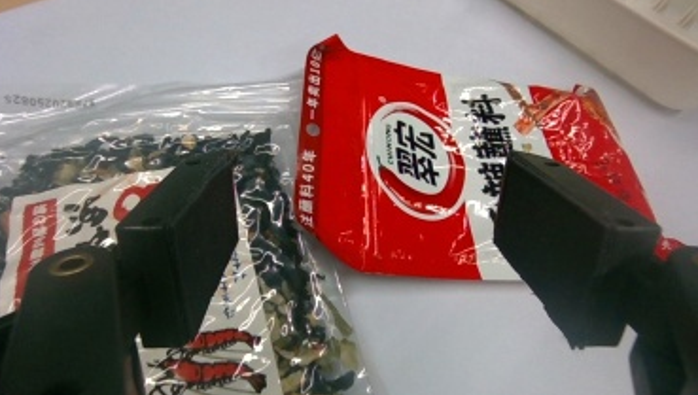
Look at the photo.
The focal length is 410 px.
1. Estimate depth: the spot at [470, 307].
[A] 16.2 in
[B] 8.3 in
B
2. what is distance of the red packet @ [415, 169] to the camera
[A] 20.0 in
[B] 41.0 in
[C] 9.7 in
[D] 84.4 in
C
3. How much farther off is the cream tray @ [640, 34] than the spot at [604, 394]?
[A] 2.2 in
[B] 3.5 in
[C] 1.3 in
B
4. I need to know if the spot at [611, 318] is closer than 5.3 in to the camera.
[A] No
[B] Yes
B
5. What's the z-distance of the spot at [695, 186] from the camera?
[A] 5.5 in
[B] 2.8 in
[C] 1.4 in
[D] 11.0 in
D
